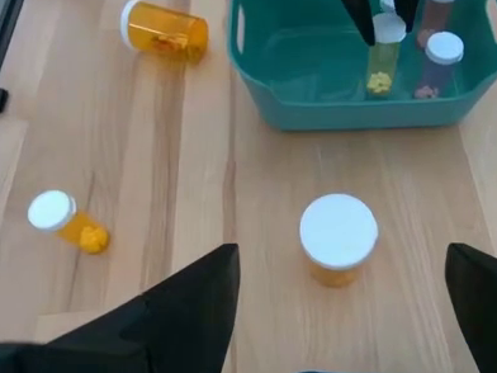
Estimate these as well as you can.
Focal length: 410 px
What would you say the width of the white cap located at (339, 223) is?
The white cap located at (339, 223) has a width of 44 millimetres.

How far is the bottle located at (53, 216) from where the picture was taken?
Measured from the camera, the bottle located at (53, 216) is 254 millimetres away.

